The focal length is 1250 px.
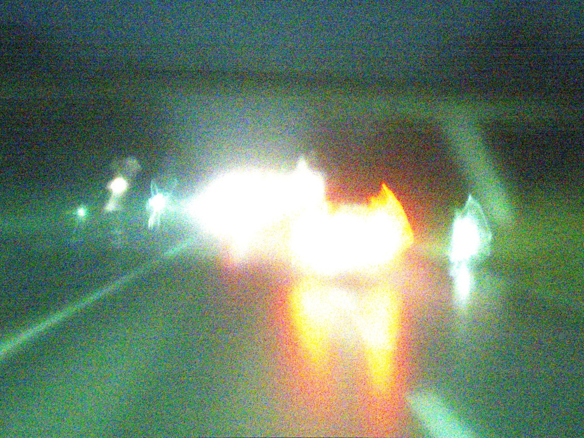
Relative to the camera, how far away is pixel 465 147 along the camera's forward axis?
1837 inches

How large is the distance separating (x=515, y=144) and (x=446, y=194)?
20618 millimetres

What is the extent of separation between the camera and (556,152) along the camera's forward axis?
57.1 m

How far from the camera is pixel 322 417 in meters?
8.73

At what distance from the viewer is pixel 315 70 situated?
44.6 m

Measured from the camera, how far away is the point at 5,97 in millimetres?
46527

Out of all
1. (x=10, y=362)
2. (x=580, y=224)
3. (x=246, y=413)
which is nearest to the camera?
(x=246, y=413)

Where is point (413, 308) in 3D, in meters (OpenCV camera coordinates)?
(2.10, 1.53, 21.58)

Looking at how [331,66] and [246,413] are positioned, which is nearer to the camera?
[246,413]

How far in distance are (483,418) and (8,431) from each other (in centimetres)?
325

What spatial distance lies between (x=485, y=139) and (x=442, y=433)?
3906cm

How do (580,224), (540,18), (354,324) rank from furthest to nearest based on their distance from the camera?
1. (540,18)
2. (580,224)
3. (354,324)

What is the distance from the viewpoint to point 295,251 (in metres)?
21.6

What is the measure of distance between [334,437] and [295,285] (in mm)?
13485

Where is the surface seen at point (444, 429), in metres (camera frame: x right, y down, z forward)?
(1.03, 1.41, 8.46)

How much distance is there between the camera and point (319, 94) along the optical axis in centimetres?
4641

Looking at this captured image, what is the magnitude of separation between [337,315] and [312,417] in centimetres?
1284

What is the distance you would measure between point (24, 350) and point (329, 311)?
31.1ft

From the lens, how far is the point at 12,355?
1221cm

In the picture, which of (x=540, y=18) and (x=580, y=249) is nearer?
(x=580, y=249)

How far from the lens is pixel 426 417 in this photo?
8781 millimetres

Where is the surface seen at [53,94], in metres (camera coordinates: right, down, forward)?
(-8.82, -4.59, 46.24)

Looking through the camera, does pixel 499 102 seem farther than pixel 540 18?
No
